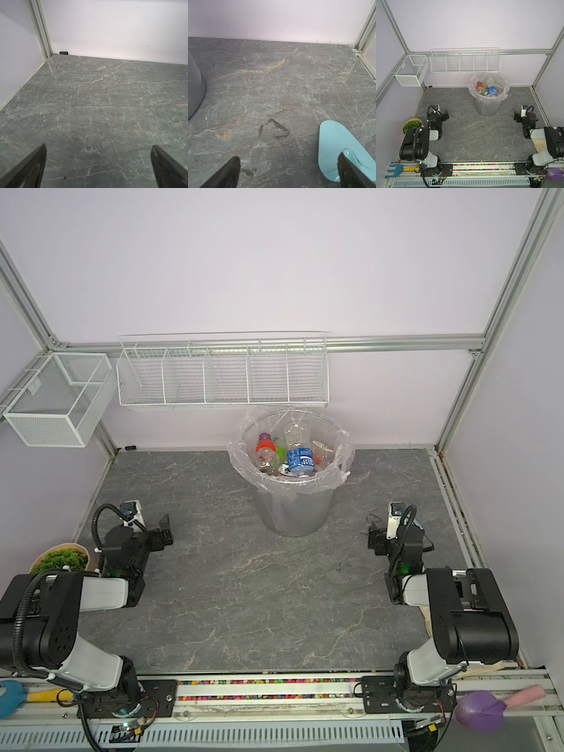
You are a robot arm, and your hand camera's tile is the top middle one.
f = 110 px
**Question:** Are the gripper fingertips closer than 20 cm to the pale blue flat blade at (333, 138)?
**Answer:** Yes.

